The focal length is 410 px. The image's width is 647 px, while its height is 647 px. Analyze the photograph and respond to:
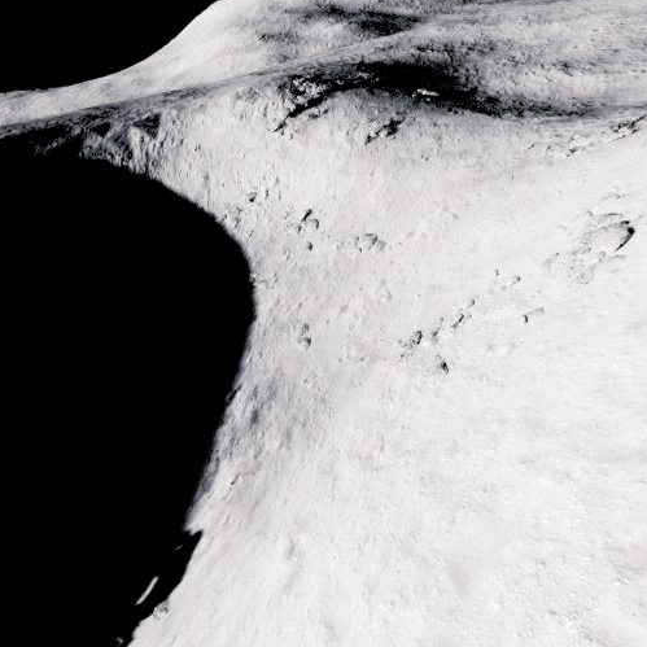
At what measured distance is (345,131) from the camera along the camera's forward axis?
47271 millimetres

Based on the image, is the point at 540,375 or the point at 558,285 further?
the point at 558,285

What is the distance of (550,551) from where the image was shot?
674 cm

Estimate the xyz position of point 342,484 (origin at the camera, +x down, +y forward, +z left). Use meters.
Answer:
(5.41, 14.52, -0.70)

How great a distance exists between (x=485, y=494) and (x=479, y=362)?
20.6 ft

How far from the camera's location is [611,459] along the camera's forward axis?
7.32m

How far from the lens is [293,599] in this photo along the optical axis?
35.8 ft

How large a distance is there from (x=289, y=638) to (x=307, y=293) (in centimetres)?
2589

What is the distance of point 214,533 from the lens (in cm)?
1623

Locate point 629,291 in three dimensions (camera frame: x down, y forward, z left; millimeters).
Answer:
(-913, 10966, -8499)

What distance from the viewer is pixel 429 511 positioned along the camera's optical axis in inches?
405

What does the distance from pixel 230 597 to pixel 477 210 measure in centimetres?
2521

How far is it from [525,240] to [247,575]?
18.5m

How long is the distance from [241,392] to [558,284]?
18708mm

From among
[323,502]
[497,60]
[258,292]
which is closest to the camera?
[323,502]

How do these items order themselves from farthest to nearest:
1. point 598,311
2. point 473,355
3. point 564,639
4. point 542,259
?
point 542,259
point 473,355
point 598,311
point 564,639

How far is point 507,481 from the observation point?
9.01 metres

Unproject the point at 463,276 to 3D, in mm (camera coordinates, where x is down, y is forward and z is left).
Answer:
(-2582, 21981, -7637)

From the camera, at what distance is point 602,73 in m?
47.6

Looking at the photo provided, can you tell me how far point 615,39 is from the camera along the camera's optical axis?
55.3 metres

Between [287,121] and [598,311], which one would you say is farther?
[287,121]

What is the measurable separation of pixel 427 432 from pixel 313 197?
1390 inches

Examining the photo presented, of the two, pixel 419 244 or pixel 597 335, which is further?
pixel 419 244
